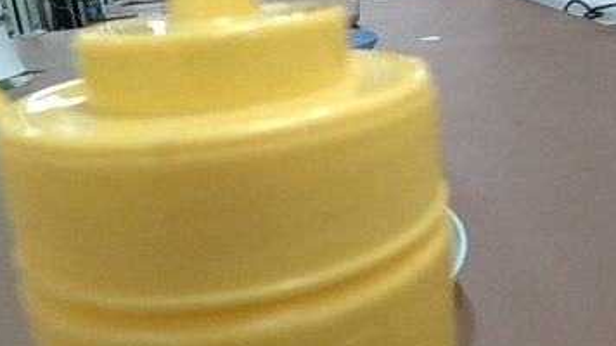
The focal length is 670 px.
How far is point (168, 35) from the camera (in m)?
0.081
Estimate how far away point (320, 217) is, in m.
0.081
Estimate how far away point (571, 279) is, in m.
0.347
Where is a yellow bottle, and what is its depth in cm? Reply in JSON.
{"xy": [225, 198], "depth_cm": 7.7}
